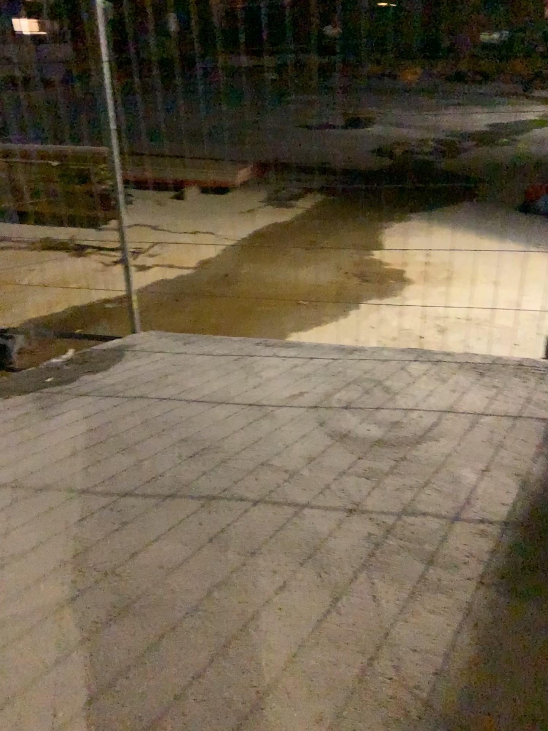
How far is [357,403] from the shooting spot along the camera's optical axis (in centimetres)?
259

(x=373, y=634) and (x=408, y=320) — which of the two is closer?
(x=373, y=634)

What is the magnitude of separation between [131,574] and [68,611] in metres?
0.20

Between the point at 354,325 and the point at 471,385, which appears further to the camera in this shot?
the point at 354,325

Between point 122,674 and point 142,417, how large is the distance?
1235 mm

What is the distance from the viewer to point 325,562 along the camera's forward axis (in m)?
1.80

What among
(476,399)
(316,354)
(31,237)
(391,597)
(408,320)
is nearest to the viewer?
(391,597)

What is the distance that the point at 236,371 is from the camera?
2.94 meters

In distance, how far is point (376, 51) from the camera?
2539mm

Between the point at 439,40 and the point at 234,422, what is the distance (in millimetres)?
1782

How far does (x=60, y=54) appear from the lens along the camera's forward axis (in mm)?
2789

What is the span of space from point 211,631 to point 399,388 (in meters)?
1.40

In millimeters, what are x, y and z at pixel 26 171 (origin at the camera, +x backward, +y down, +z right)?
(-3219, -987, -1311)

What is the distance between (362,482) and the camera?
2115mm

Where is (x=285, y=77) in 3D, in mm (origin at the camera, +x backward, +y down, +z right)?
(-2688, -1242, 56)

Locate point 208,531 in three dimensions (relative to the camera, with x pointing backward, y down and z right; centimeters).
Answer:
(-196, 56, -21)

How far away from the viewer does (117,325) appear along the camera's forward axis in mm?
3832

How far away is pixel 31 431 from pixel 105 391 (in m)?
0.39

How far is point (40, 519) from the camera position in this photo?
2084 mm

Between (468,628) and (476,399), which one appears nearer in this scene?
(468,628)

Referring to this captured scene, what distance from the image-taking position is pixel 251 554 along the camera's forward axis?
1.85m

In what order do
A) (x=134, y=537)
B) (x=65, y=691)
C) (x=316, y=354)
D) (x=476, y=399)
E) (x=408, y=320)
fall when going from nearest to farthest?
(x=65, y=691) → (x=134, y=537) → (x=476, y=399) → (x=316, y=354) → (x=408, y=320)

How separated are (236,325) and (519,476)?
2266mm
